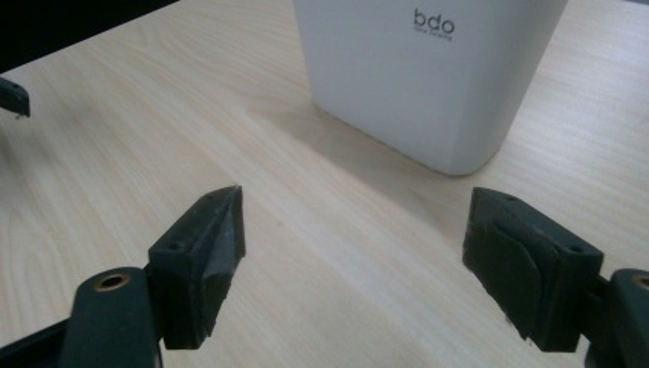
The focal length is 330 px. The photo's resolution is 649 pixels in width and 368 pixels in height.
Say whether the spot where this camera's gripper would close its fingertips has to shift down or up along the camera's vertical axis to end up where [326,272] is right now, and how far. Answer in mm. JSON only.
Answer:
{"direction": "down", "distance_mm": 38}

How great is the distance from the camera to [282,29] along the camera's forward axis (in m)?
0.358

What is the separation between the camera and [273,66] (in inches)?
12.30

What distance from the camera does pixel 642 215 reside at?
18.1 centimetres

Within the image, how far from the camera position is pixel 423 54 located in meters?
0.159

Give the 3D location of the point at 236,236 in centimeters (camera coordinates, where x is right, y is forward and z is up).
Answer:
(-2.4, 9.4, -1.5)

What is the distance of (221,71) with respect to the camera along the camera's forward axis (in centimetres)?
31.7

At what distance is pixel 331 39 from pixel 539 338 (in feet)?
0.594

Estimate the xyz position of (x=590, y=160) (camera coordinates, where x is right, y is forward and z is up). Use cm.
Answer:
(16.9, 20.8, 1.6)

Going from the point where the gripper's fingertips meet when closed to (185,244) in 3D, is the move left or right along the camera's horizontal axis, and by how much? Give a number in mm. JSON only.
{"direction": "left", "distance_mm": 37}

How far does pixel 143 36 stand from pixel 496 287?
443mm

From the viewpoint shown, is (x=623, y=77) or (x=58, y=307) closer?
(x=58, y=307)

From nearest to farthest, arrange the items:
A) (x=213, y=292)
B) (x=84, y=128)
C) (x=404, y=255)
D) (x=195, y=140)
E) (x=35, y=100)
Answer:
(x=213, y=292) → (x=404, y=255) → (x=195, y=140) → (x=84, y=128) → (x=35, y=100)

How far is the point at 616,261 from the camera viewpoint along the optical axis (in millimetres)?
167

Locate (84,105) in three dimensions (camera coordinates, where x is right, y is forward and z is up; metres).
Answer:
(-0.221, 0.306, 0.074)

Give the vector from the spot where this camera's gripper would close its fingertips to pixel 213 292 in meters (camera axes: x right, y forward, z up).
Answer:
(-0.034, -0.036, -0.016)

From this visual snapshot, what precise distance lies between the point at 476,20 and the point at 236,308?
172mm

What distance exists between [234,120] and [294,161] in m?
0.072

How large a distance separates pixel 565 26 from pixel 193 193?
36.8cm

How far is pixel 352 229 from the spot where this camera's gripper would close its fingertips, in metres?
0.084

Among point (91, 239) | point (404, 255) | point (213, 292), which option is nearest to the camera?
point (213, 292)

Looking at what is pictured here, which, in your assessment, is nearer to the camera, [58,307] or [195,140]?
[58,307]

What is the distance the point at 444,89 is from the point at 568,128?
0.416 feet

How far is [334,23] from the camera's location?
19.0 cm

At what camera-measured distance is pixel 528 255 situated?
0.243 ft

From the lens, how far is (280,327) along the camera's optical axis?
0.163 meters
